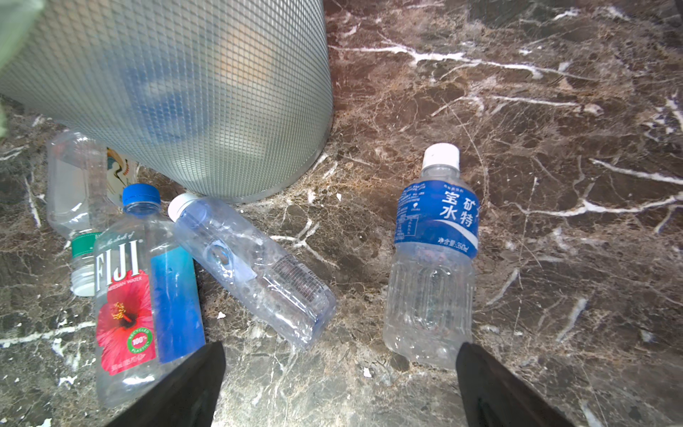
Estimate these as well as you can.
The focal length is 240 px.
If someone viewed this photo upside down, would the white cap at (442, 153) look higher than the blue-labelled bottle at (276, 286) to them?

No

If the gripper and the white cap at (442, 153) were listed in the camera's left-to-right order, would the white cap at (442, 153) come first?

No

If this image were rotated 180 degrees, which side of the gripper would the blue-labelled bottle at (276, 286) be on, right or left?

Right

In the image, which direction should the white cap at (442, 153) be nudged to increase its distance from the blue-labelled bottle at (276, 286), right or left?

Right

